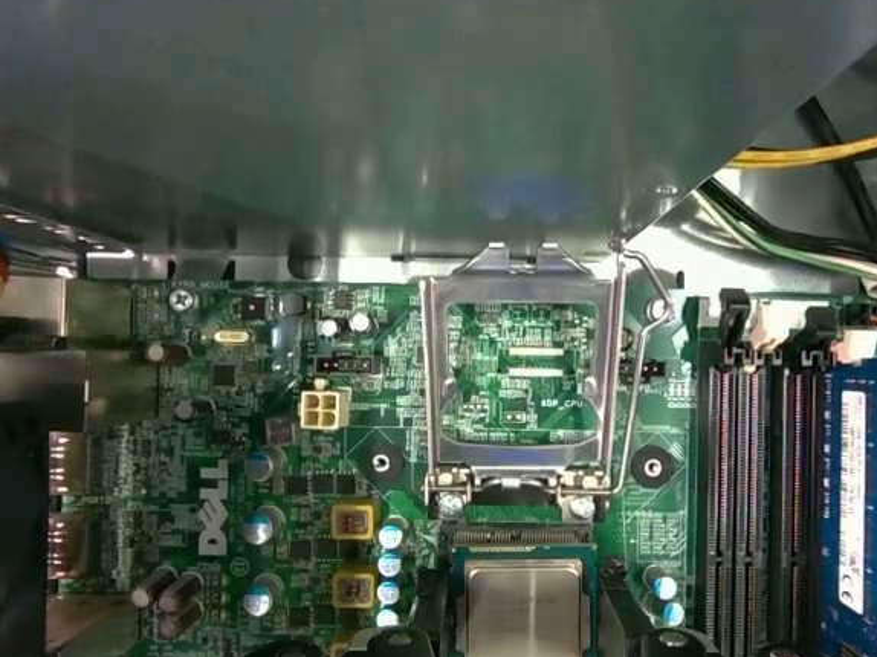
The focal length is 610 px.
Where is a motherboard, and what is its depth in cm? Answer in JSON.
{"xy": [269, 511], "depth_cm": 16.5}
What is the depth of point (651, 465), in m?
0.17
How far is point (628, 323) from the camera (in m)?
0.17
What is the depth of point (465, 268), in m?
0.14
